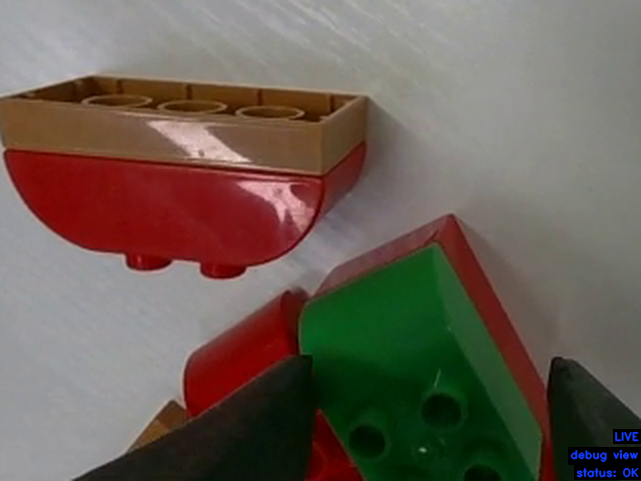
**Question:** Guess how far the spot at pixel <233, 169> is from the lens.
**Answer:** 0.147 m

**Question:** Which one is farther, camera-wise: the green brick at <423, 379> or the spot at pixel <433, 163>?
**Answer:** the spot at pixel <433, 163>

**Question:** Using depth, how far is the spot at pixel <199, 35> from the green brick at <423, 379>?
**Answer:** 0.087 m

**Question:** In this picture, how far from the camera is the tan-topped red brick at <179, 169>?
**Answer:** 0.149 m

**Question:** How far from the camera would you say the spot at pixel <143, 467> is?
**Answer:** 0.094 m

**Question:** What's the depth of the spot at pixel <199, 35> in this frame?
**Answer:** 0.173 m

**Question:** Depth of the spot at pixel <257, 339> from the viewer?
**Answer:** 0.175 m

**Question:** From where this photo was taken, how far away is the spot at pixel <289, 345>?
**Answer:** 0.171 m

